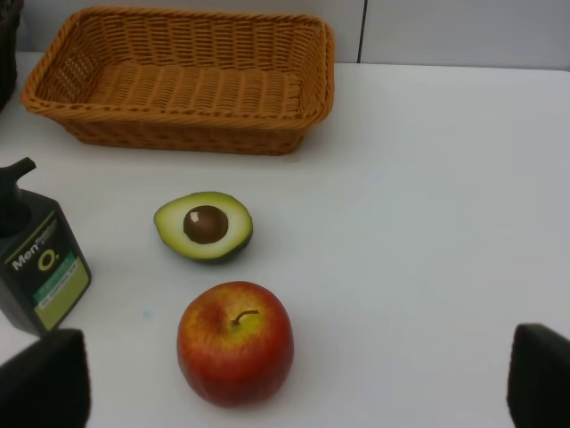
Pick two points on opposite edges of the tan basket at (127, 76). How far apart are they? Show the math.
Real size ≈ 28.9 cm
Edges: (31, 73), (333, 87)
Apparent size = √((333 − 31)² + (87 − 73)²) = 302 px
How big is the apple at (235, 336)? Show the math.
Real size ≈ 7.9 cm
Edges: (235, 282), (235, 406)
Apparent size = 406 − 282 = 124 px
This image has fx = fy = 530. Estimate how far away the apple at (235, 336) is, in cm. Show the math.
Depth = focal length × real size ÷ apparent size = 530 × 7.9 ÷ 124 = 33.8 cm
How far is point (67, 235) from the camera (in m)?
0.399
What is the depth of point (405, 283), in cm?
44.8
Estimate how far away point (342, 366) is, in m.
0.398
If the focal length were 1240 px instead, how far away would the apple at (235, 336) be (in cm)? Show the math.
Depth = focal length × real size ÷ apparent size = 1240 × 7.9 ÷ 124 = 79.0 cm
